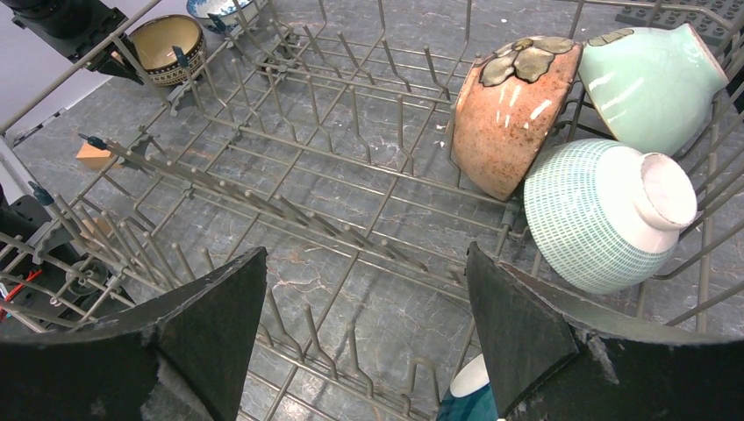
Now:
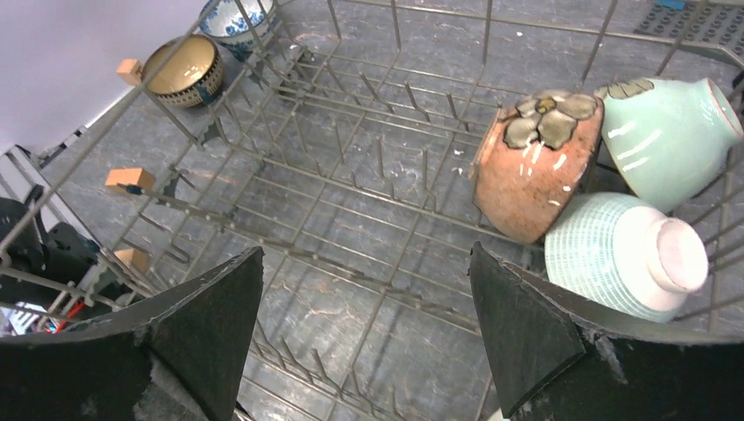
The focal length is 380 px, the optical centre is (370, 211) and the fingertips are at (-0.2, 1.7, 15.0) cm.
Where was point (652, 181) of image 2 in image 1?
[636, 133]
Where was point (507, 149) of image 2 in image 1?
[482, 89]
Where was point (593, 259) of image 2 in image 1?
[575, 201]
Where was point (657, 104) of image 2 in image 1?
[639, 52]
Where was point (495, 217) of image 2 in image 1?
[472, 167]
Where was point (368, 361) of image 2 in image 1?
[337, 333]
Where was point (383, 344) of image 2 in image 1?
[355, 315]
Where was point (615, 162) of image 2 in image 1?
[599, 113]
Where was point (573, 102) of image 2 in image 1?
[550, 40]
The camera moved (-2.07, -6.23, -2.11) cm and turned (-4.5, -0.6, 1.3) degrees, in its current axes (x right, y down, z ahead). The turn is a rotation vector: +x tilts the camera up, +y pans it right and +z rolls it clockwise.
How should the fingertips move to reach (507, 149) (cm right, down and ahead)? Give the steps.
Same point in image 1: (482, 89)
Lens distortion: small
With the camera's turn undone = (482, 89) rotated by (4.5, 0.6, -1.3) degrees = (486, 52)
Disparity in y = 52 - 149 = -97 px
Pixels from centre = 52 - 211 = -159 px
Depth = (focal length * move down - pixels from centre * move ahead) / disparity = (380 * (-6.23) - (-159) * (-2.11)) / (-97) = (-2367.4 - 335.49) / (-97) = -2702.89 / (-97) = 27.9 cm
Right of the camera = (x - centre x) * depth / focal length = (507 - 370) * 27.9 / 380 = 10.1 cm
Down from the camera = (y - centre y) * depth / focal length = (149 - 211) * 27.9 / 380 = -4.6 cm
From the fingertips = (right, down, depth) - fingertips = (10.1, -4.6, 27.9) - (-0.2, 1.7, 15.0) = (10.3, -6.3, 12.9) cm
Is that point where the fingertips would close? no
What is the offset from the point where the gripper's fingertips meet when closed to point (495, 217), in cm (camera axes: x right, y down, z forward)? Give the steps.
Same point in image 1: (472, 167)
Lens distortion: small
With the camera's turn undone = (472, 167) rotated by (4.5, 0.6, -1.3) degrees = (476, 134)
Disparity in y = 134 - 217 = -83 px
Pixels from centre = 134 - 211 = -77 px
Depth = (focal length * move down - pixels from centre * move ahead) / disparity = (380 * (-6.23) - (-77) * (-2.11)) / (-83) = (-2367.4 - 162.47) / (-83) = -2529.87 / (-83) = 30.5 cm
Right of the camera = (x - centre x) * depth / focal length = (495 - 370) * 30.5 / 380 = 10.0 cm
Down from the camera = (y - centre y) * depth / focal length = (217 - 211) * 30.5 / 380 = 0.5 cm
From the fingertips = (right, down, depth) - fingertips = (10.0, 0.5, 30.5) - (-0.2, 1.7, 15.0) = (10.2, -1.2, 15.5) cm
Is that point where the fingertips would close? no
